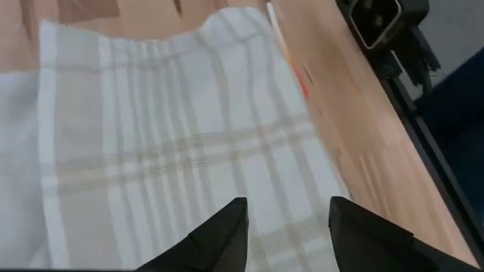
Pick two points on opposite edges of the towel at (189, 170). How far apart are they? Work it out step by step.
Real size ≈ 18.0 cm
Edges: (42, 178), (331, 163)
Size in pixels = √((331 - 42)² + (178 - 163)²) = 289 px
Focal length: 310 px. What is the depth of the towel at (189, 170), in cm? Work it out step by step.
Distance from the camera = focal length · real size / size in pixels = 310 · 18.0 / 289 = 19.3 cm
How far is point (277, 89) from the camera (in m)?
0.230
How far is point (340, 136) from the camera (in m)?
0.223
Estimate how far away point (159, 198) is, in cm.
19.0
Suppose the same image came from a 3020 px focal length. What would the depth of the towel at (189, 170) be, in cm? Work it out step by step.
Distance from the camera = focal length · real size / size in pixels = 3020 · 18.0 / 289 = 188.1 cm
